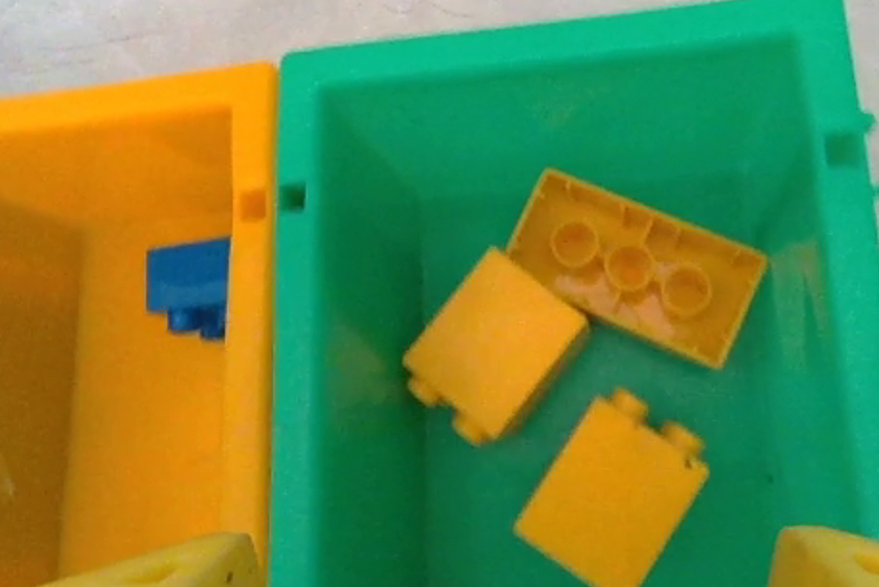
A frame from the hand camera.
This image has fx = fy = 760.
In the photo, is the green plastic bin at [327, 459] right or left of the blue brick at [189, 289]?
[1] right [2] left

1

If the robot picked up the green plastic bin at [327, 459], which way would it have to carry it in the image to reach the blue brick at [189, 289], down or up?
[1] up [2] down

1

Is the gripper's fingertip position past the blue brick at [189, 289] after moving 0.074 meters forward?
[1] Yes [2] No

2

